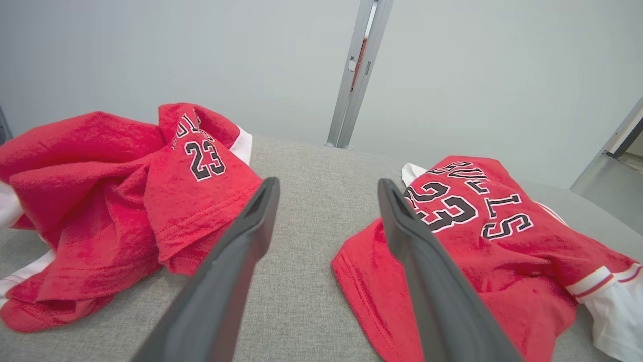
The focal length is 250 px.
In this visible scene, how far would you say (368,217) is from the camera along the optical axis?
0.971ft

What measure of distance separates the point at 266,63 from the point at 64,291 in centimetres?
62.3

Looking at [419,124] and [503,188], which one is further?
[419,124]

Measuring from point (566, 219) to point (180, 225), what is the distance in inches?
23.15

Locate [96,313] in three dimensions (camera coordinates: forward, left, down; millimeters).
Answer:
(159, 155, 97)

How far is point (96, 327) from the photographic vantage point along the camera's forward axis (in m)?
0.153

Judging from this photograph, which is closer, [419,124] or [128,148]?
[128,148]

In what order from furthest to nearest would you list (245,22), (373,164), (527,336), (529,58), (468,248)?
(529,58), (245,22), (373,164), (468,248), (527,336)

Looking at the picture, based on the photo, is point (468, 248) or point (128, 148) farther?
point (468, 248)

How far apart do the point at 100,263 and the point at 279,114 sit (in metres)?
0.617

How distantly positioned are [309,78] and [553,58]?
710mm

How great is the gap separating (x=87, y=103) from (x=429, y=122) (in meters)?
1.006

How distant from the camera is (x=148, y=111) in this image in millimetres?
688

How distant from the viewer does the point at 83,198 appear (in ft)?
0.546

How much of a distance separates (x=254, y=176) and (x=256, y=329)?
134 millimetres

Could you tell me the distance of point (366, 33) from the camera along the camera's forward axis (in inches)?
24.52

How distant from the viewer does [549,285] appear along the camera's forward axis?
0.237 meters

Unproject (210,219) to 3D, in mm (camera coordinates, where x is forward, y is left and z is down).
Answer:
(182, 83, 34)

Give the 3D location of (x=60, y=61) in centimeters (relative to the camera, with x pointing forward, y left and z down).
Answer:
(59.8, 68.2, -29.4)

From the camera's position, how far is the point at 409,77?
68.8cm

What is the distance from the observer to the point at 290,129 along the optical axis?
2.464ft

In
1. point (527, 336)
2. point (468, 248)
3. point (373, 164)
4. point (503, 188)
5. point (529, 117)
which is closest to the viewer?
point (527, 336)

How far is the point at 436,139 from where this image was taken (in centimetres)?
79.7
